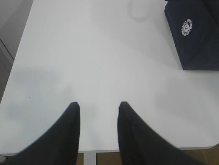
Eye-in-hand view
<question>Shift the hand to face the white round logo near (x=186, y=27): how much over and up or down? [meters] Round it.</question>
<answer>Right 0.16 m and up 0.01 m.</answer>
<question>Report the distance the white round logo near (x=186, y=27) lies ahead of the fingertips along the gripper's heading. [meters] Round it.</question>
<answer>0.26 m.</answer>
